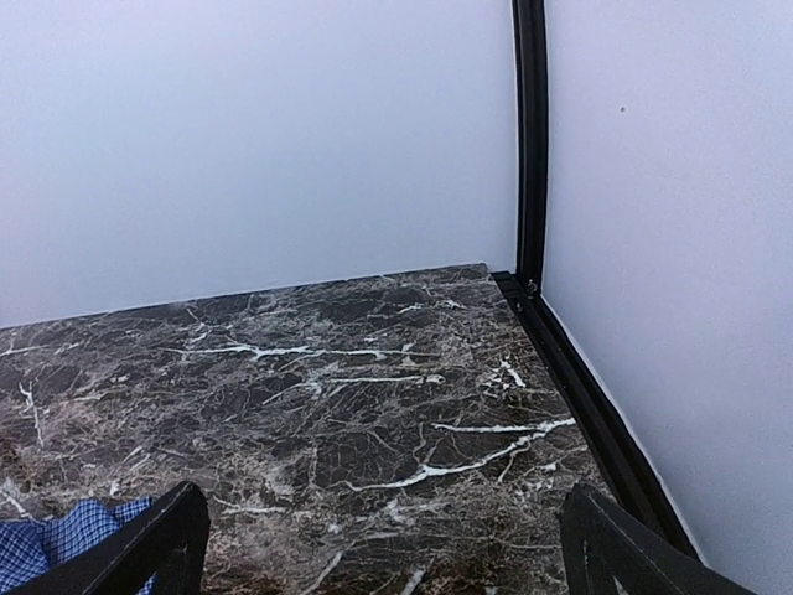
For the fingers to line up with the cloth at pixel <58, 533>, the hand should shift 26 centimetres left.
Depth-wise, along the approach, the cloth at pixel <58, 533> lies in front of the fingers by 6 centimetres.
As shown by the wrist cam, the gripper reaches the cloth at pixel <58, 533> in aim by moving down.
